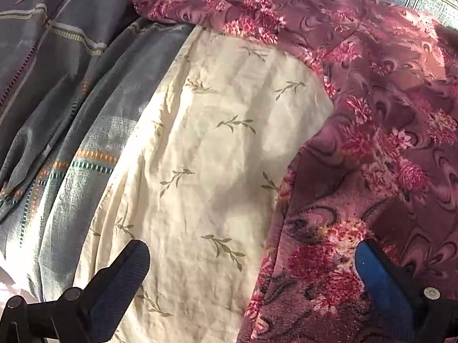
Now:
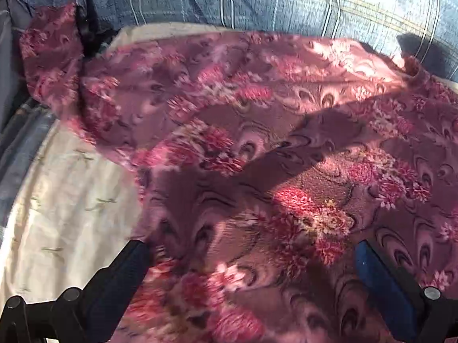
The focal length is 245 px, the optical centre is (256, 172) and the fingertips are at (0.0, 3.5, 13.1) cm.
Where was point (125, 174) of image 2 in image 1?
[306, 67]
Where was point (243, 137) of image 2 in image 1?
[383, 58]
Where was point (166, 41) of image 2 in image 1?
out of view
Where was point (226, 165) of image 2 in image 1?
[378, 69]
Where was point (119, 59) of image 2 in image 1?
out of view
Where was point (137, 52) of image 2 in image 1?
out of view
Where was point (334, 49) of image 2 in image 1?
[421, 19]
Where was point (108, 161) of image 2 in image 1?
[288, 56]
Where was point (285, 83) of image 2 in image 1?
[393, 34]
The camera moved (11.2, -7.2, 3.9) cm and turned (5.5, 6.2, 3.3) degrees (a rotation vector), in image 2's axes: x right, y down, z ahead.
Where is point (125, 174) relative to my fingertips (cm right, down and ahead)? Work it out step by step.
In image 1: (306, 67)
Lens distortion: too large to triangulate
Depth by eye ≈ 15.9 cm
Right of the camera ≈ -9.5 cm
Down from the camera ≈ 0.1 cm
From the fingertips = (right, down, depth) - fingertips = (-9.5, 0.1, 15.9) - (0.0, 3.5, 13.1) = (-9.5, -3.4, 2.8) cm
Would the fingertips close on that exact spot? no
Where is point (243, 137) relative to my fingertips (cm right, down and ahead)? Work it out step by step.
In image 1: (383, 58)
Lens distortion: too large to triangulate
Depth by eye ≈ 17.1 cm
Right of the camera = (x - centre x) * depth / focal length = (243 - 256) * 17.1 / 245 = -0.9 cm
Down from the camera = (y - centre y) * depth / focal length = (137 - 172) * 17.1 / 245 = -2.4 cm
From the fingertips = (right, down, depth) - fingertips = (-0.9, -2.4, 17.1) - (0.0, 3.5, 13.1) = (-0.9, -5.9, 4.0) cm
Would the fingertips close on that exact spot? no
